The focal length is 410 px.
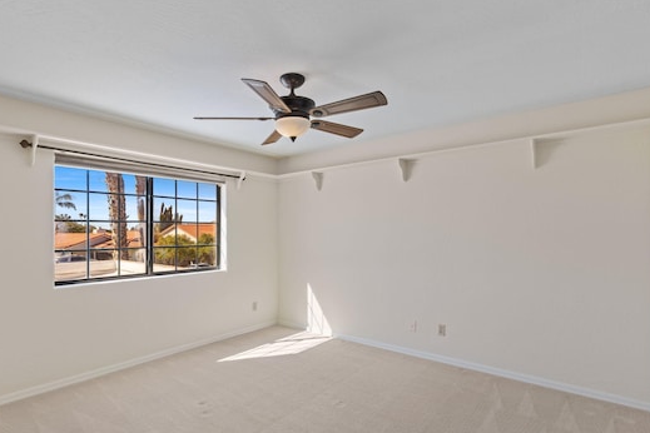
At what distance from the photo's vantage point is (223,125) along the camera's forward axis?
3.88 meters

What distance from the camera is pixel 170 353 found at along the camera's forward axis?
405 centimetres

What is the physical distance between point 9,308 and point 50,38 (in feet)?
6.82

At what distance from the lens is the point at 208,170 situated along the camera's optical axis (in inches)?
180

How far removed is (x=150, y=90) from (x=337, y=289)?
293cm

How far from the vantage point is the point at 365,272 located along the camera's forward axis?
4.56 meters

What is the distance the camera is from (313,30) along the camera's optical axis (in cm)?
223

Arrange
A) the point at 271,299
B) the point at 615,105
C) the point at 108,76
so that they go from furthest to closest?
the point at 271,299 → the point at 615,105 → the point at 108,76

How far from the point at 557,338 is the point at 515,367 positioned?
437mm

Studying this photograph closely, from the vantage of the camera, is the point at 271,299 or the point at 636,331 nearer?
the point at 636,331

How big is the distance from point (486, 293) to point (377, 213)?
1353 mm

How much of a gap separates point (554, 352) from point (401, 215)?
5.89 ft

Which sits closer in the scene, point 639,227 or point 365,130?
point 639,227

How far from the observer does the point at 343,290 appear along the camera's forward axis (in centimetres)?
474

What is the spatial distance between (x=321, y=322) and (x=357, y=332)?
0.53 meters

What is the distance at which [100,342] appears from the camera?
3.52 metres

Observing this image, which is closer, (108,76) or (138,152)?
(108,76)

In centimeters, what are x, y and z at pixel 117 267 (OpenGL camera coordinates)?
(-205, -50, -390)

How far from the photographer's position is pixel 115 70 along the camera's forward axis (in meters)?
2.62

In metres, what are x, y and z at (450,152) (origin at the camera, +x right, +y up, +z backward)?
(1.17, 0.60, -3.94)

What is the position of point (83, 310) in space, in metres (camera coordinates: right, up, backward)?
(-2.12, -0.83, -3.43)

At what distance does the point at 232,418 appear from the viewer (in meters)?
2.79

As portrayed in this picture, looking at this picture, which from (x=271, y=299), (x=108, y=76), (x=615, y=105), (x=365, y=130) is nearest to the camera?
(x=108, y=76)
